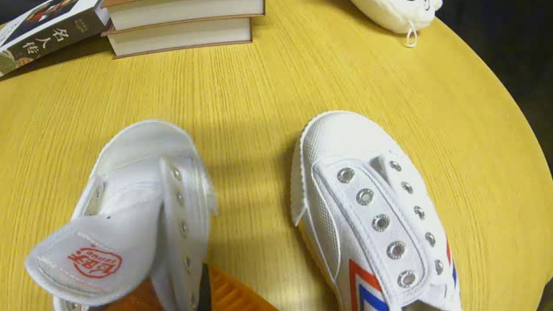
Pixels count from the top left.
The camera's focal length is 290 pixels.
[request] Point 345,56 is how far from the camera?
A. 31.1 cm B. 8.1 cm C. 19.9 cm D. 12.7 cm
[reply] A
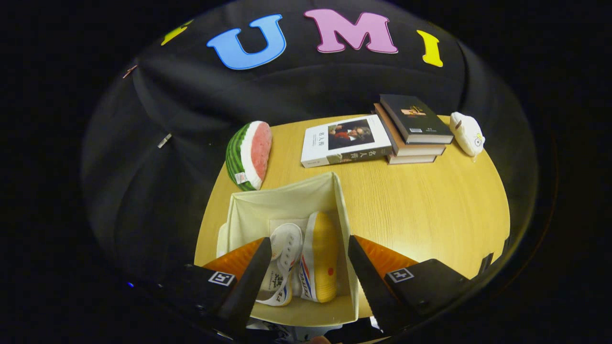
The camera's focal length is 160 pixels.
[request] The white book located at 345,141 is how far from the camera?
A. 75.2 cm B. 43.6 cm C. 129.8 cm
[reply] B
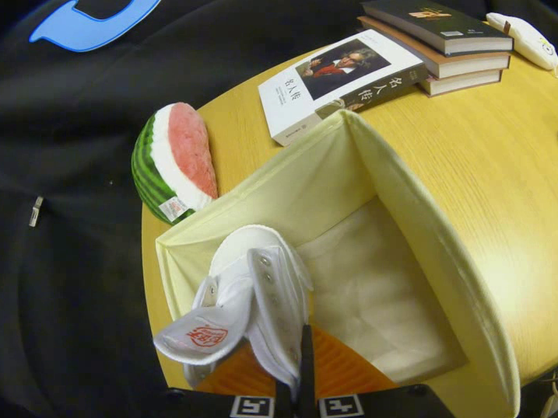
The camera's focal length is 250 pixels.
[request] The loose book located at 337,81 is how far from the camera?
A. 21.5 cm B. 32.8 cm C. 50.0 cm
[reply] B
